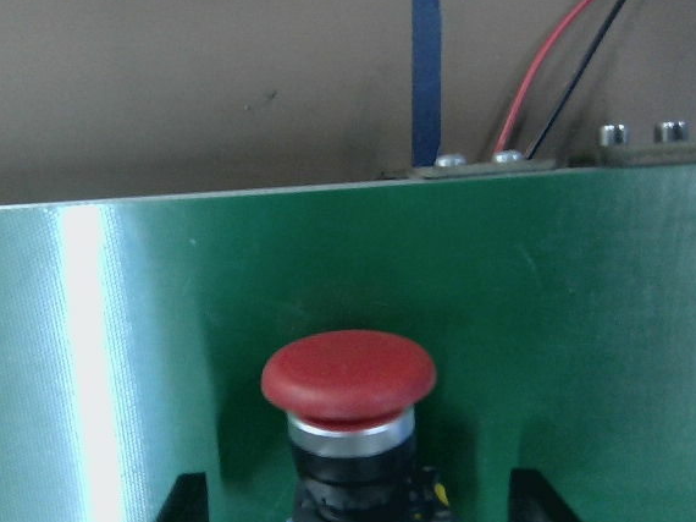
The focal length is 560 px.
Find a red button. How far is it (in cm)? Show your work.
Location: (342, 380)
Endpoints: (263, 380), (435, 380)
Span in pixels = 435 - 263 = 172 px
Real span ~ 4.0 cm
Distance from the camera = focal length * real span / span in pixels = 560 * 4.0 / 172 = 13.0 cm
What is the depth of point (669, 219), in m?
0.136
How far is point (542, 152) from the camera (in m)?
0.201
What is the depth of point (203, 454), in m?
0.153
